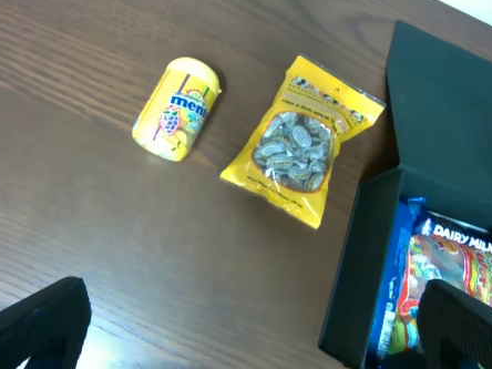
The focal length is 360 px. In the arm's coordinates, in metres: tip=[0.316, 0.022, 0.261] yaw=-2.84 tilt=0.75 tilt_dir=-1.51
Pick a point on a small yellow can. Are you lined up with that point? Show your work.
Small yellow can: at (177, 106)
Spot straight below the gripper: (188, 276)
Offset right in the picture ≈ -0.021 m
Offset up in the picture ≈ 0.150 m
Picture right, in the arm's axes = (cos(yaw), sin(yaw)) = (cos(-2.84), sin(-2.84)) = (-0.955, -0.297)
Picture up, in the arm's axes = (-sin(yaw), cos(yaw)) = (0.297, -0.955)
Move = offset right · picture right + offset up · picture up = -0.021 · (-0.955, -0.297) + 0.150 · (0.297, -0.955) = (0.065, -0.137) m
Goal = tip + move = (0.316, 0.022) + (0.065, -0.137) = (0.381, -0.115) m
Length of the move = √(0.065² + (-0.137)²) = 0.152 m
Lined up (within 0.02 m)? 0.152 ≥ 0.02, so no
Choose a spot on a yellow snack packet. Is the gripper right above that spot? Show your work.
Yellow snack packet: at (323, 110)
Spot straight below the gripper: (188, 276)
Offset right in the picture ≈ 0.129 m
Offset up in the picture ≈ 0.170 m
Picture right, in the arm's axes = (cos(yaw), sin(yaw)) = (cos(-2.84), sin(-2.84)) = (-0.955, -0.297)
Picture up, in the arm's axes = (-sin(yaw), cos(yaw)) = (0.297, -0.955)
Move = offset right · picture right + offset up · picture up = 0.129 · (-0.955, -0.297) + 0.170 · (0.297, -0.955) = (-0.073, -0.201) m
Goal = tip + move = (0.316, 0.022) + (-0.073, -0.201) = (0.243, -0.179) m
Length of the move = √((-0.073)² + (-0.201)²) = 0.214 m
Lined up (within 0.02 m)? 0.214 ≥ 0.02, so no
